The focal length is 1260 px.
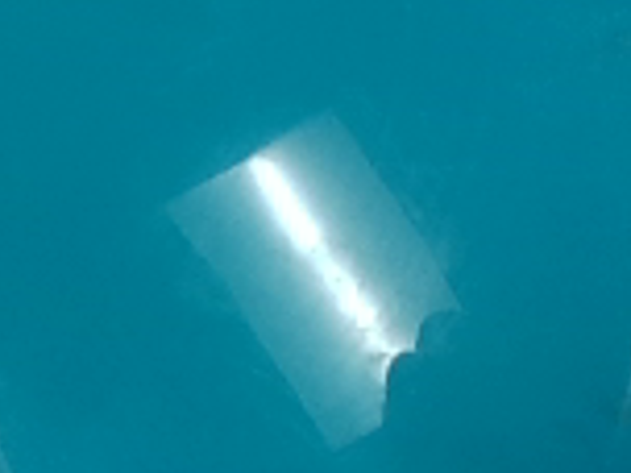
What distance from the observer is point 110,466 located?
0.14 metres

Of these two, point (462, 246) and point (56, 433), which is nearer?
point (462, 246)

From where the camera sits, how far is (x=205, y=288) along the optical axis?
0.436ft

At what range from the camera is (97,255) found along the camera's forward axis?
139mm

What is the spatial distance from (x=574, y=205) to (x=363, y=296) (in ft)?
0.07

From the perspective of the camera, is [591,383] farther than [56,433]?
No

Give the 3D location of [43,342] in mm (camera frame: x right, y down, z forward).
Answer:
(-31, 12, 142)

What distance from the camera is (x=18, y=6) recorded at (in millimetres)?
143

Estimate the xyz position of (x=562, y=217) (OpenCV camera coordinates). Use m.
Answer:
(0.022, -0.002, 0.117)

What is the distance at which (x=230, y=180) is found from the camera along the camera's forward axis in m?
0.13

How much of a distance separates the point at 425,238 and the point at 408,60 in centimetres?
1.7

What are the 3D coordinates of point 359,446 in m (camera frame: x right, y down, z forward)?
(0.004, 0.021, 0.125)

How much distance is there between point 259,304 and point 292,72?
0.02 m

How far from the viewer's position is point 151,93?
13.6 centimetres

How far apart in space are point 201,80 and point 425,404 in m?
0.04

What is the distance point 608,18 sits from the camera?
0.12m

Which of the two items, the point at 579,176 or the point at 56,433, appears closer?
the point at 579,176

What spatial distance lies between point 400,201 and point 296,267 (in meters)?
0.01

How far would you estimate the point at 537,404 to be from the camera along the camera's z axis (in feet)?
0.38

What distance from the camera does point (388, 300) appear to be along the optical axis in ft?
0.41
